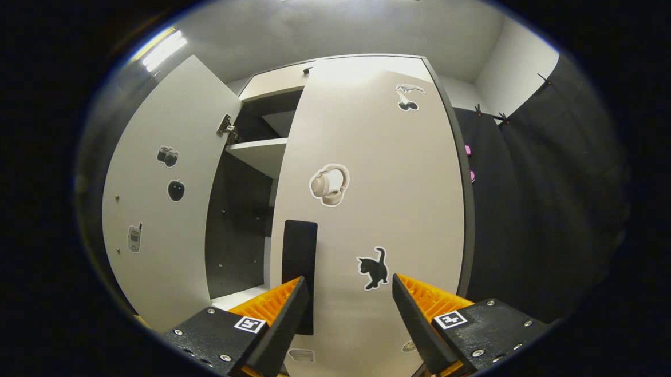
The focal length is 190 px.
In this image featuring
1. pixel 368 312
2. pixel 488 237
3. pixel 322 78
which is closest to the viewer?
pixel 368 312

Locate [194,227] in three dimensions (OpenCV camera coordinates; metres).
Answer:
(-0.300, 0.092, 0.296)

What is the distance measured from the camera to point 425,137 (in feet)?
0.83

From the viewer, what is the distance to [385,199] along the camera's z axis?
0.23 metres

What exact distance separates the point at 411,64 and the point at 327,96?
255 mm

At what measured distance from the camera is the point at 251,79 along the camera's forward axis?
43.9 centimetres

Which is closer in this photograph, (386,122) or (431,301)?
(431,301)

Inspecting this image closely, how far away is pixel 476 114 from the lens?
2.493 ft

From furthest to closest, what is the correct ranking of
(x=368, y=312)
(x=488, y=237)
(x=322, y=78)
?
(x=488, y=237), (x=322, y=78), (x=368, y=312)

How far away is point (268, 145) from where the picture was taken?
0.35 metres

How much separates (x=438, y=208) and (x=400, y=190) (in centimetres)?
5.9

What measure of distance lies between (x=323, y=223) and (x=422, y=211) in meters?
0.13

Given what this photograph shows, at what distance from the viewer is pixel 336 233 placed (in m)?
0.23

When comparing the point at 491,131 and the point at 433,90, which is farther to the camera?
the point at 491,131

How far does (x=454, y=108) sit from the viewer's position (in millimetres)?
805

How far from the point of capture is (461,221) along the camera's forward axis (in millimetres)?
204

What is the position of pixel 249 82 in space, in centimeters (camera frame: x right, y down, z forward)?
(-27.3, -37.2, 43.3)

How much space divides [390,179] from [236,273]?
0.49m

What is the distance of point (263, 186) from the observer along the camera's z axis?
0.58m

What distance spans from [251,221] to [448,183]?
1.704ft

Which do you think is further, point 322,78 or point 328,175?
point 322,78

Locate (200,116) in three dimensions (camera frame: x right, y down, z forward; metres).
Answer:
(-0.289, -0.173, 0.281)

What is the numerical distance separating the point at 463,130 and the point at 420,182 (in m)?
0.82
